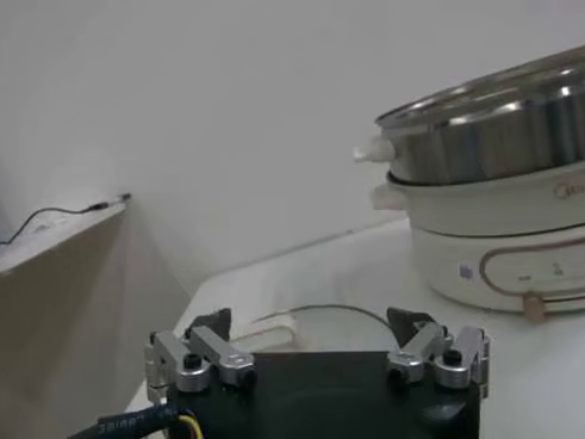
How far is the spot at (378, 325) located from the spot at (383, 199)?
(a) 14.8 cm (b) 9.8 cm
a
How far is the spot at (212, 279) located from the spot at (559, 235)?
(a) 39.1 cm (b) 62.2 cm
b
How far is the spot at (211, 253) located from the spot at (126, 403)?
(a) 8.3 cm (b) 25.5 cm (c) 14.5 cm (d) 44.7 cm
d
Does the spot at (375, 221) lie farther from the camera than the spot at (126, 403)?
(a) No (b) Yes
a
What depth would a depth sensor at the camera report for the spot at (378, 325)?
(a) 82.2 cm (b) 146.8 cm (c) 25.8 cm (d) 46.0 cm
d
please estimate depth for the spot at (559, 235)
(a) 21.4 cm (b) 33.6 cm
b
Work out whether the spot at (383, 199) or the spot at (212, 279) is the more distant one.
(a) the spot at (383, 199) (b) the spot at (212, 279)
b
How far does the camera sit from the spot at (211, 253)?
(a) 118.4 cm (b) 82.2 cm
b
